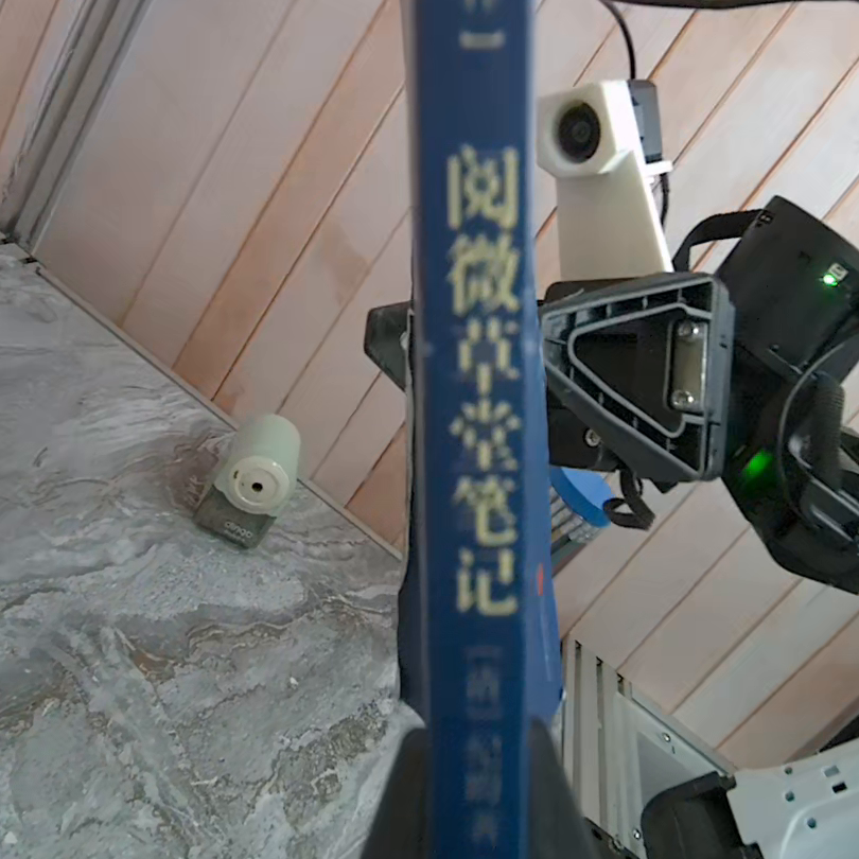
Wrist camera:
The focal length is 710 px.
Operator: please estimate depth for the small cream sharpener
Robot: Approx. 21.3 inches
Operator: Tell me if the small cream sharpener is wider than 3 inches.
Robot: No
